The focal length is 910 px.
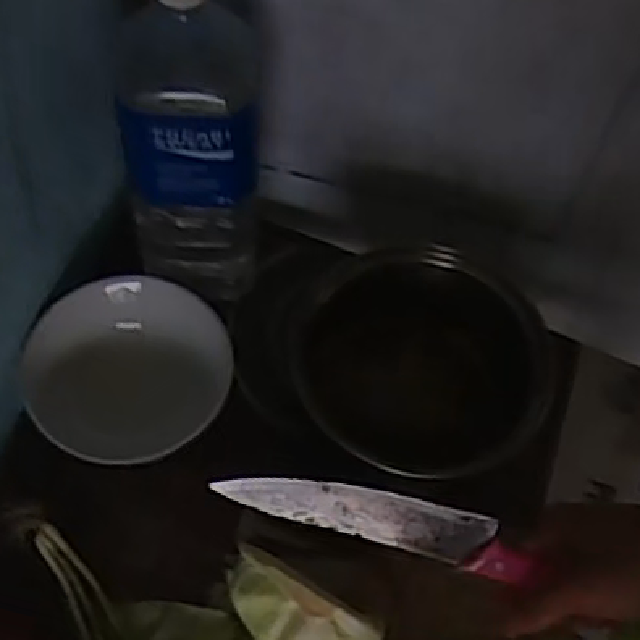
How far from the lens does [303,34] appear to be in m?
0.68

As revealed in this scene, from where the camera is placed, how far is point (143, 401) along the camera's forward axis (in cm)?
68.7

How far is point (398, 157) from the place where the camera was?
0.76 metres

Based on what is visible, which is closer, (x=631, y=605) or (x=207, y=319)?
(x=631, y=605)

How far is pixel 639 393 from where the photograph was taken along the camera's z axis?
74.5 cm

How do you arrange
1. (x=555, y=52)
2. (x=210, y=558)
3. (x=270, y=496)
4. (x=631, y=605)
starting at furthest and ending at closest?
(x=210, y=558), (x=555, y=52), (x=270, y=496), (x=631, y=605)

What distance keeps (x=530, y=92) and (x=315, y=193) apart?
0.24 metres

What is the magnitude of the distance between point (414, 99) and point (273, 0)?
12.7 centimetres

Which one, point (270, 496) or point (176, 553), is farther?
point (176, 553)

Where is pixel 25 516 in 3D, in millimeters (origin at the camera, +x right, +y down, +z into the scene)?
(-217, 144, 665)

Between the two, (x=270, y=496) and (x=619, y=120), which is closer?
(x=270, y=496)

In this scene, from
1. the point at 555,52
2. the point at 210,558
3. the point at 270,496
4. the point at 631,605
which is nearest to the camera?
the point at 631,605

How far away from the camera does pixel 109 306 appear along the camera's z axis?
71.4 cm

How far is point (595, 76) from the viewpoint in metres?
0.63

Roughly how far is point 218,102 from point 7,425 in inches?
11.86

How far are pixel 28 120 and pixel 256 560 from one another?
1.111ft

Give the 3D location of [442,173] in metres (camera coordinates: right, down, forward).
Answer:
(0.101, -0.121, 0.762)

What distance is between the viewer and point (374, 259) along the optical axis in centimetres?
70.0

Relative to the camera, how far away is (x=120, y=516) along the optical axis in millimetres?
691

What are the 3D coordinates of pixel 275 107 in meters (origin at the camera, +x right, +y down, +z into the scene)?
(-0.037, -0.175, 0.758)

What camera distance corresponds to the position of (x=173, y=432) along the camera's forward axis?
0.68 m

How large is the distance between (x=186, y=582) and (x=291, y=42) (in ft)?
1.35

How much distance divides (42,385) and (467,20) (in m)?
0.40
